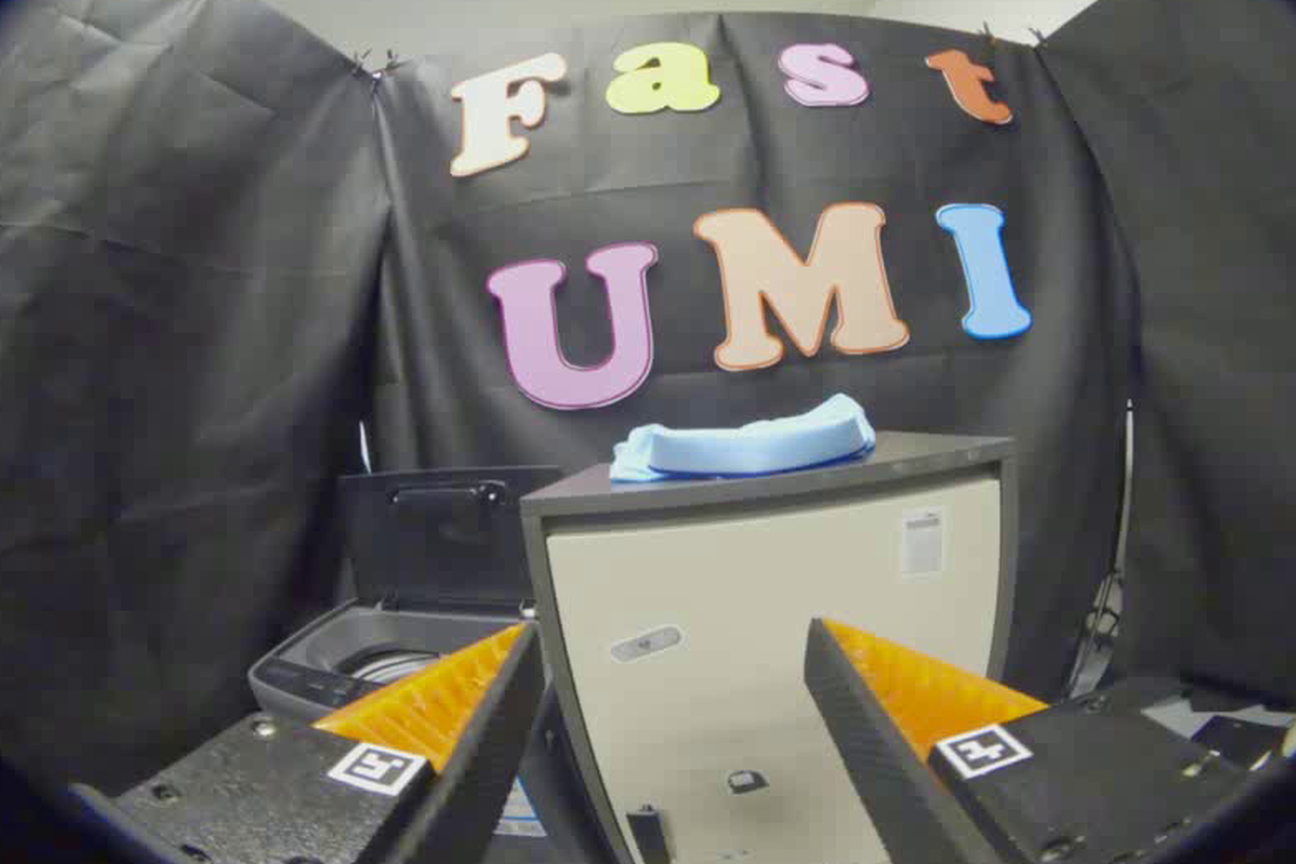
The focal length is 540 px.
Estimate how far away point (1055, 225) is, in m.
0.833
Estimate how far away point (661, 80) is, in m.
0.865
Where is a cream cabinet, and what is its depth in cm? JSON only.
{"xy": [772, 684], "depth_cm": 36.3}
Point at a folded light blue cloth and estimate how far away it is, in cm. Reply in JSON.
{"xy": [747, 441], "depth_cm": 37.6}
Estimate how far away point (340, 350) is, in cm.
76.8
